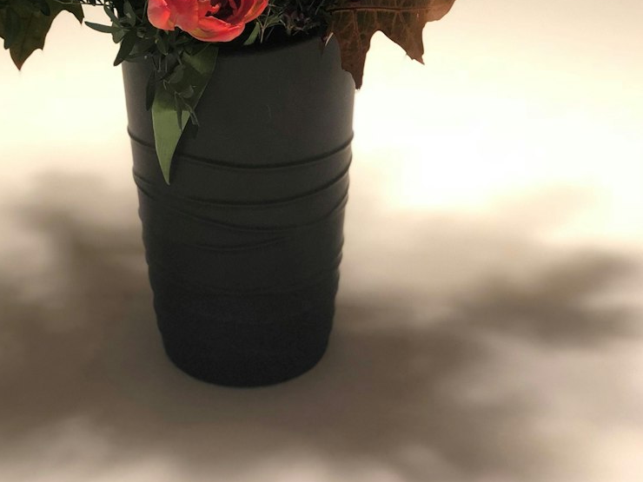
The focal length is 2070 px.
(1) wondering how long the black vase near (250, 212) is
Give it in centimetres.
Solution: 22 centimetres
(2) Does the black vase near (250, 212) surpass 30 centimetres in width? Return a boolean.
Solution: False
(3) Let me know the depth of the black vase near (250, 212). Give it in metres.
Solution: 1.32 metres
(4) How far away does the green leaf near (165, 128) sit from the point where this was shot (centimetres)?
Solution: 127 centimetres
